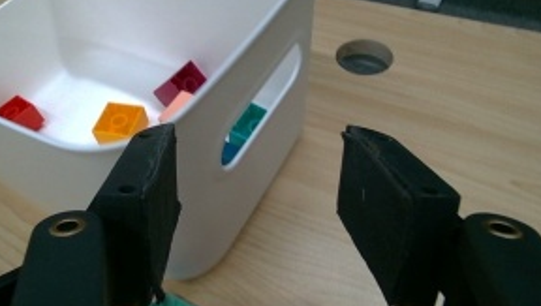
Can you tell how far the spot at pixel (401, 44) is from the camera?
38.6 cm
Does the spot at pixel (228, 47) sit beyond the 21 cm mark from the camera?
yes
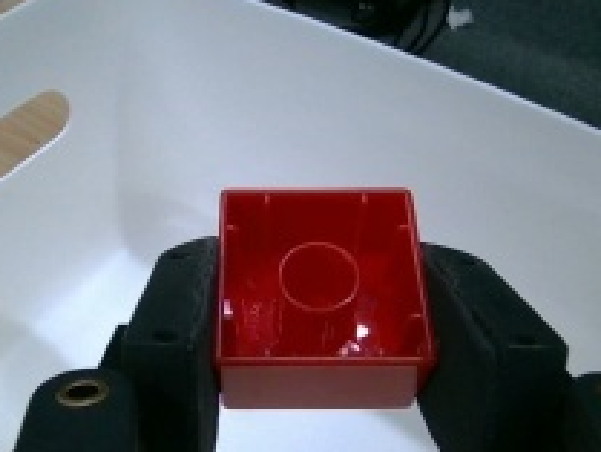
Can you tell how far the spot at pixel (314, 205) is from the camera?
11.2 cm
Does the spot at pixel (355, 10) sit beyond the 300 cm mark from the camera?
no
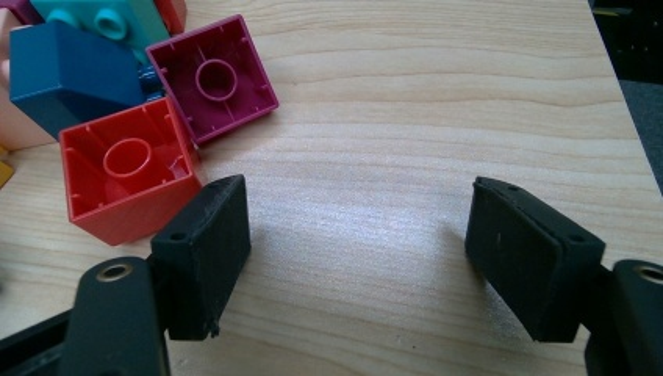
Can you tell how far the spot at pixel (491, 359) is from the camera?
9.0 cm
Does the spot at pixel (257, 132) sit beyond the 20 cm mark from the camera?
no
